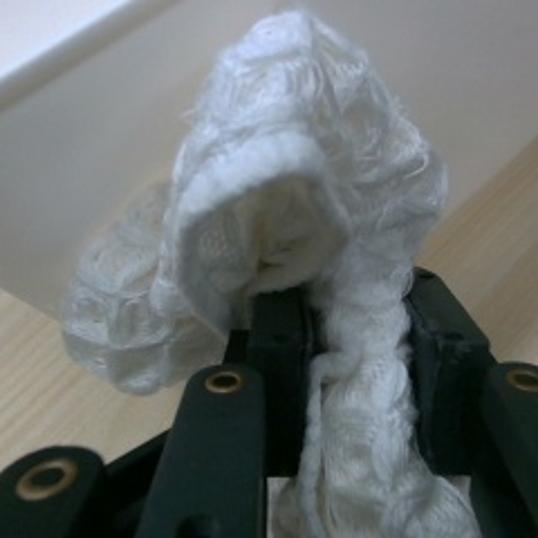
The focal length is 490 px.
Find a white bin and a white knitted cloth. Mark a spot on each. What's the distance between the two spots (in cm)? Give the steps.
White bin: at (41, 88), depth ≈ 7.1 cm
White knitted cloth: at (301, 205), depth ≈ 7.9 cm
Difference across the image ≈ 4.1 cm
Depth difference = 7.9 - 7.1 = 0.8 cm
Total distance = √(difference across the image² + depth difference²) = √(4.1² + 0.8²) = 4.2 cm
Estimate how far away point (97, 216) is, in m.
0.091
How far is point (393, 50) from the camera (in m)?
0.114
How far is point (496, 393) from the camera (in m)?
0.068
